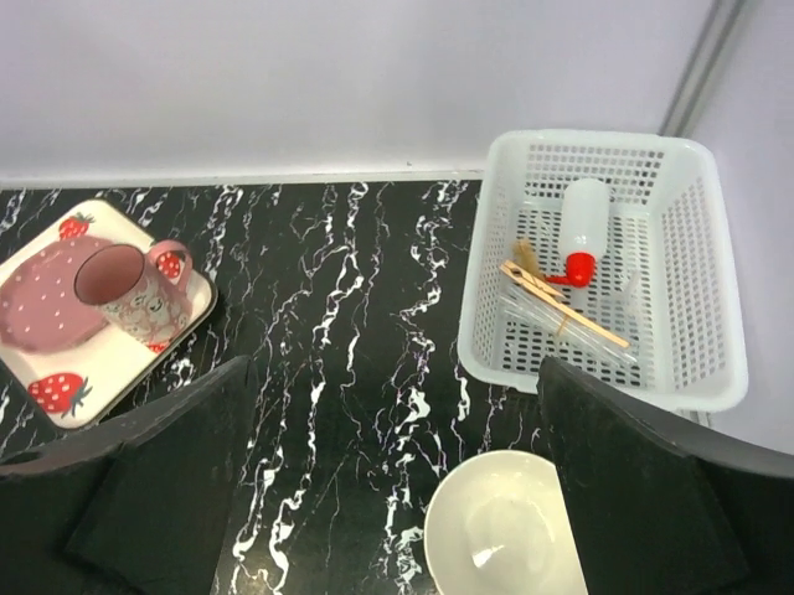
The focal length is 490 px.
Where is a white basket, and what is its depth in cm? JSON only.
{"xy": [668, 222], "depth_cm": 61.5}
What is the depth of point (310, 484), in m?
0.540
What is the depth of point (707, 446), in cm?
7.8
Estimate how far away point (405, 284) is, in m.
0.653
